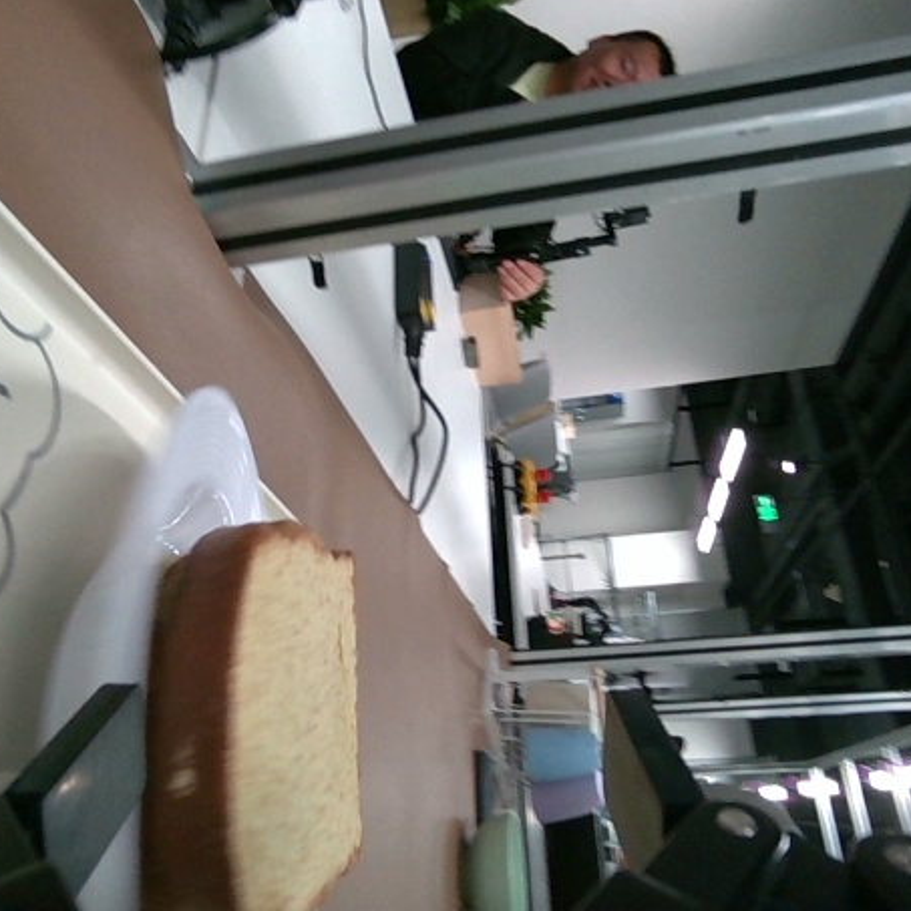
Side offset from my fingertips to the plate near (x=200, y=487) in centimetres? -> left 7.3
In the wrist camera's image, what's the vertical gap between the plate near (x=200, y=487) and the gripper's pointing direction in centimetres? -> up 3.3
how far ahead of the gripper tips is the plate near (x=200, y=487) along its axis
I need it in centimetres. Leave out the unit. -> 12.6
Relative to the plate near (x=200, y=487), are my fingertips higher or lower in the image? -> lower
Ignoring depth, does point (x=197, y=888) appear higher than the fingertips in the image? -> no
